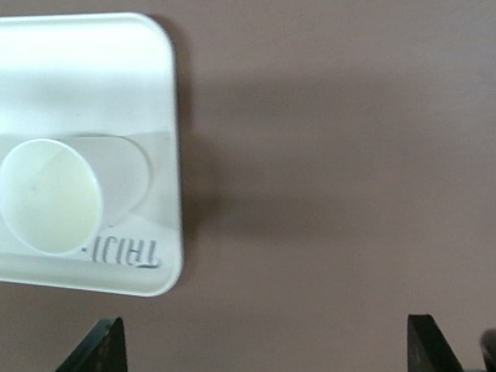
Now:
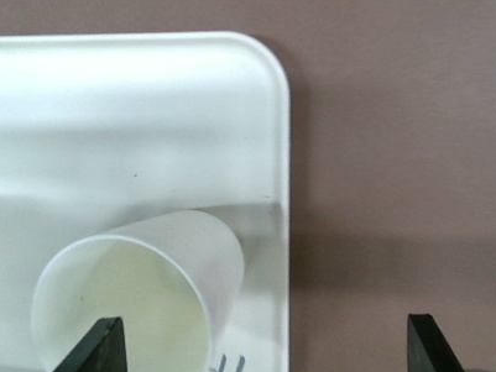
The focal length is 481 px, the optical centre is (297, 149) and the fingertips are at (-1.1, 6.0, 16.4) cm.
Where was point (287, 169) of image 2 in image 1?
[175, 108]
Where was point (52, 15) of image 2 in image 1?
[19, 2]
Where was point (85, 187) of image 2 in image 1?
[46, 124]
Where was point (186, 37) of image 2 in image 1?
[106, 17]
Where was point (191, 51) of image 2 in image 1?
[110, 27]
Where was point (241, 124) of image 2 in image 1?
[144, 76]
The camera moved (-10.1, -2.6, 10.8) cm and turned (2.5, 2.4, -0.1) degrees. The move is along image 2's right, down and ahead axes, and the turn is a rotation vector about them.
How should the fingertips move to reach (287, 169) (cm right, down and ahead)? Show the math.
In image 1: (175, 108)
Lens distortion: small
With the camera's turn undone = (175, 108) rotated by (-2.5, -2.4, 0.1) degrees = (154, 128)
Disparity in x = 154 - 287 = -133 px
Pixels from centre = 154 - 297 = -143 px
Depth = (focal length · move right - pixels from centre · move ahead) / disparity = (481 · (-10.1) - (-143) · 10.8) / (-133) = (-4858.1 - (-1544.4)) / (-133) = -3313.7 / (-133) = 24.9 cm
Right of the camera = (x - centre x) · depth / focal length = (287 - 297) · 24.9 / 481 = -0.5 cm
Down from the camera = (y - centre y) · depth / focal length = (169 - 149) · 24.9 / 481 = 1.0 cm
From the fingertips = (right, down, depth) - fingertips = (-0.5, 1.0, 24.9) - (-1.1, 6.0, 16.4) = (0.6, -5.0, 8.5) cm
Between the fingers? no
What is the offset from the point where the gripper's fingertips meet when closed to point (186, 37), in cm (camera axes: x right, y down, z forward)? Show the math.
In image 1: (106, 17)
Lens distortion: small
With the camera's turn undone = (106, 17) rotated by (-2.5, -2.4, 0.1) degrees = (85, 37)
Disparity in x = 85 - 186 = -101 px
Pixels from centre = 85 - 297 = -212 px
Depth = (focal length · move right - pixels from centre · move ahead) / disparity = (481 · (-10.1) - (-212) · 10.8) / (-101) = (-4858.1 - (-2289.6)) / (-101) = -2568.5 / (-101) = 25.4 cm
Right of the camera = (x - centre x) · depth / focal length = (186 - 297) · 25.4 / 481 = -5.9 cm
Down from the camera = (y - centre y) · depth / focal length = (37 - 149) · 25.4 / 481 = -5.9 cm
From the fingertips = (right, down, depth) - fingertips = (-5.9, -5.9, 25.4) - (-1.1, 6.0, 16.4) = (-4.8, -11.9, 9.0) cm
Between the fingers? no
